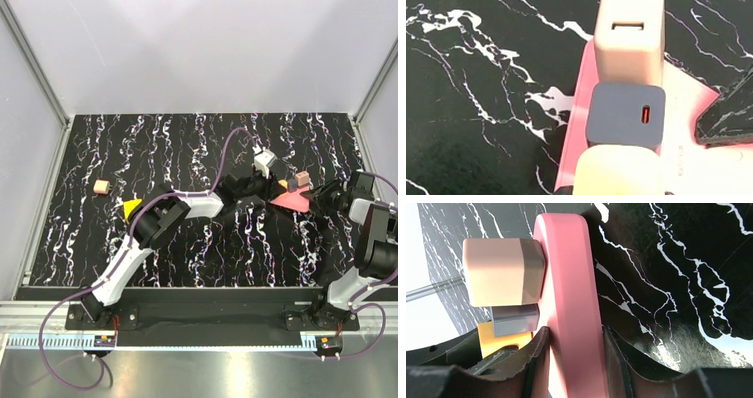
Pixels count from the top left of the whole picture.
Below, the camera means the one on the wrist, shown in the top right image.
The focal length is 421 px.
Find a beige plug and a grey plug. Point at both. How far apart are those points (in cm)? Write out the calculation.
Beige plug: at (631, 33), depth ≈ 16.0 cm
Grey plug: at (624, 114), depth ≈ 16.0 cm
Offset in the image plane ≈ 3.1 cm
Depth offset = 16.0 - 16.0 = 0.0 cm
Straight-line distance = sqrt(offset in the image plane^2 + depth offset^2) = sqrt(3.1^2 + 0.0^2) = 3.1 cm
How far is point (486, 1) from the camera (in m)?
0.241
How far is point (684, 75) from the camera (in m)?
0.206
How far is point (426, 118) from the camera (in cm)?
19.7
